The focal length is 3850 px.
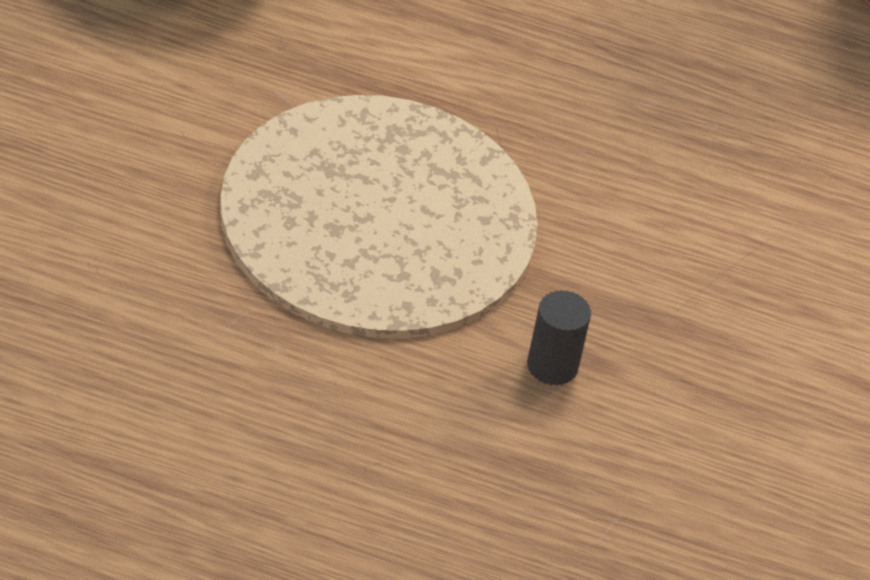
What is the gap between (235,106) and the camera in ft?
4.25

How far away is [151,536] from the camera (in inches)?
46.12

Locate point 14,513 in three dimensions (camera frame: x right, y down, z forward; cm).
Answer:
(-12.8, 6.8, 117.1)

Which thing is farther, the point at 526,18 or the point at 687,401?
the point at 526,18

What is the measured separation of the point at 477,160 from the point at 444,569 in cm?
17.0

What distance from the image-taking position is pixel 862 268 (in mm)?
1282

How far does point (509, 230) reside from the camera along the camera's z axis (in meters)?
1.27

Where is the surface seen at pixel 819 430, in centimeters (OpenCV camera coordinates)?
(12.3, 4.5, 123.2)

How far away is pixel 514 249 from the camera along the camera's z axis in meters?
1.26

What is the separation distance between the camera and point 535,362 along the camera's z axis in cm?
122.8

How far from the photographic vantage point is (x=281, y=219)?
1259mm

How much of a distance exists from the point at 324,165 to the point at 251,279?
0.181 feet

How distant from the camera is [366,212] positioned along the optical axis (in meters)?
1.27

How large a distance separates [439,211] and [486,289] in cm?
3.6

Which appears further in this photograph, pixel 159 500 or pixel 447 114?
pixel 447 114

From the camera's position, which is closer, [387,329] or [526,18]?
[387,329]

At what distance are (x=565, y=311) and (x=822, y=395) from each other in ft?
0.30

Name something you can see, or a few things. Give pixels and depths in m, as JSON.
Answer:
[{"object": "coaster", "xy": [378, 217], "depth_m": 1.265}]
